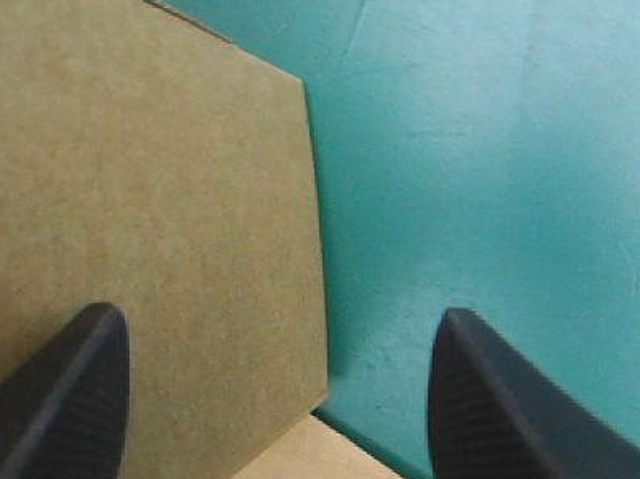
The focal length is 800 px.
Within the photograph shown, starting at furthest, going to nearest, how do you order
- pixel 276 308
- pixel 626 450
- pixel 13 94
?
pixel 276 308
pixel 13 94
pixel 626 450

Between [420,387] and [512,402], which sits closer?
[512,402]

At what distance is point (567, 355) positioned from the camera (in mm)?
250

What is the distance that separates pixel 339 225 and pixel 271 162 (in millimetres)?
47

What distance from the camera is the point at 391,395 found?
0.266m

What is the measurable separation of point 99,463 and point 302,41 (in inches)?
7.07

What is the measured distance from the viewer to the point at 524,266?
9.83 inches

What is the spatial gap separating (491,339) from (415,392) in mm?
157

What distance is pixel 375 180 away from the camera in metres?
0.259

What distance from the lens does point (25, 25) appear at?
11.7 centimetres

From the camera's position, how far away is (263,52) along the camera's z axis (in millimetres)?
263

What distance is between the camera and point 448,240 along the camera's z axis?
0.255 meters

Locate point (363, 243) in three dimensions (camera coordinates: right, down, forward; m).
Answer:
(0.014, 0.001, 0.263)

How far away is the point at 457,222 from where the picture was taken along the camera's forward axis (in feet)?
0.832

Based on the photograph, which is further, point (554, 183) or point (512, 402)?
point (554, 183)

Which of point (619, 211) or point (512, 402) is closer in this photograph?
point (512, 402)

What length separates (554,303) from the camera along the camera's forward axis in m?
0.249

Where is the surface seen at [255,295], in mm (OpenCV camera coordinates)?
(-16, 14, 205)

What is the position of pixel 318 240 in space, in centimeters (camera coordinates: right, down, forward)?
(-0.1, 0.0, 26.3)

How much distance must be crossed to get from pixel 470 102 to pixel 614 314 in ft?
0.245

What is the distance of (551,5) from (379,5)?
0.051m

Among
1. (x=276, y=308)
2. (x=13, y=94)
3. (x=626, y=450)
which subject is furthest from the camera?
(x=276, y=308)

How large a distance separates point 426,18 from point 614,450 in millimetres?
185
